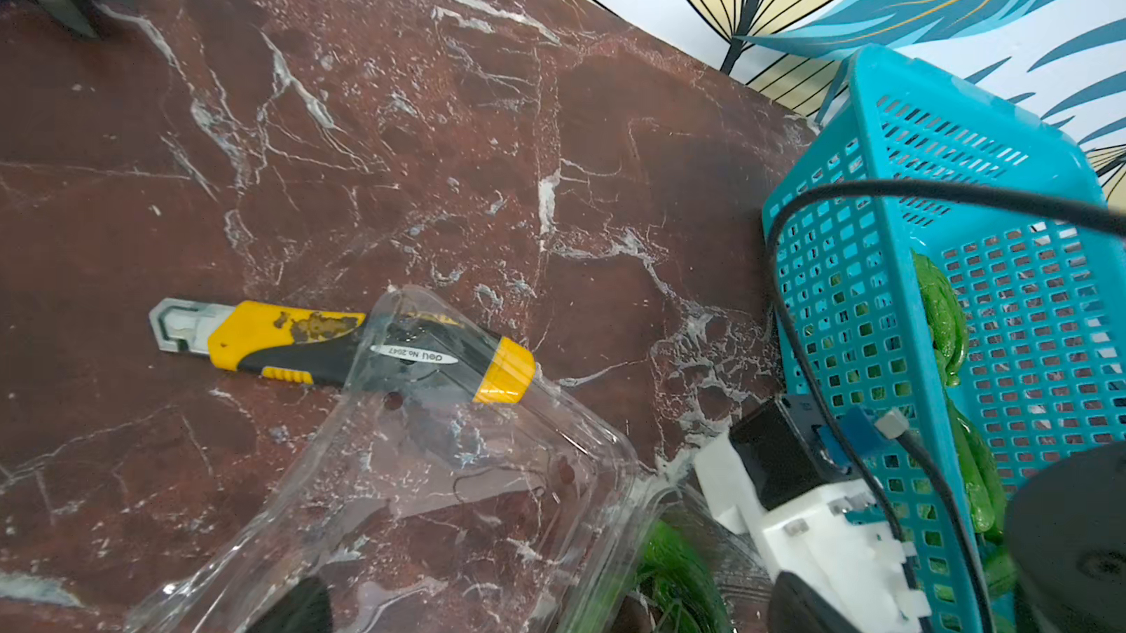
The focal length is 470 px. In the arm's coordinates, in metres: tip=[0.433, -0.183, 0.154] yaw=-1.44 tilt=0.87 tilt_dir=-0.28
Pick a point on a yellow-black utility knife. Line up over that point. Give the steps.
Yellow-black utility knife: pixel (275, 341)
Going straight down, the gripper lands at: (419, 537)
Offset right in the image ≈ -0.066 m
Offset up in the image ≈ 0.073 m
Image right, in the arm's axes = (cos(yaw), sin(yaw)) = (cos(-1.44), sin(-1.44)) = (0.130, -0.991)
Image up, in the arm's axes = (-sin(yaw), cos(yaw)) = (0.991, 0.130)
Move = offset right × image right + offset up × image up = -0.066 × (0.130, -0.991) + 0.073 × (0.991, 0.130) = (0.064, 0.075) m
Goal = tip + move = (0.433, -0.183) + (0.064, 0.075) = (0.497, -0.108) m
Distance to move = √(0.064² + 0.075²) = 0.099 m
Lined up already (within 0.02 m)? 0.099 ≥ 0.02, so no
